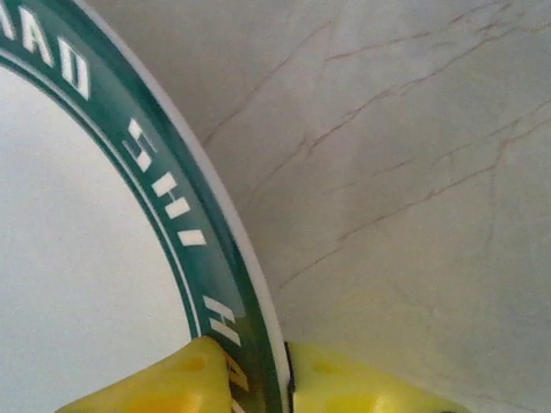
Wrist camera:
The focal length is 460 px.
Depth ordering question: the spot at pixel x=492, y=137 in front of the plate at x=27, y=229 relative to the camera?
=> yes
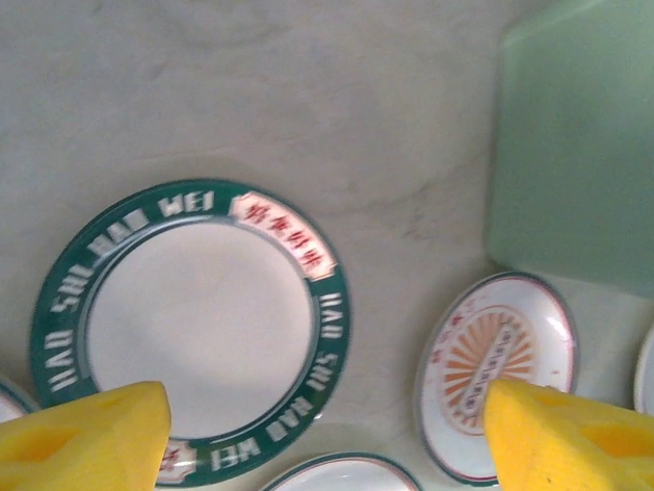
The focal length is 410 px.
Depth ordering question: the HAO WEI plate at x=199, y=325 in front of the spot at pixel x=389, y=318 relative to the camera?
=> yes
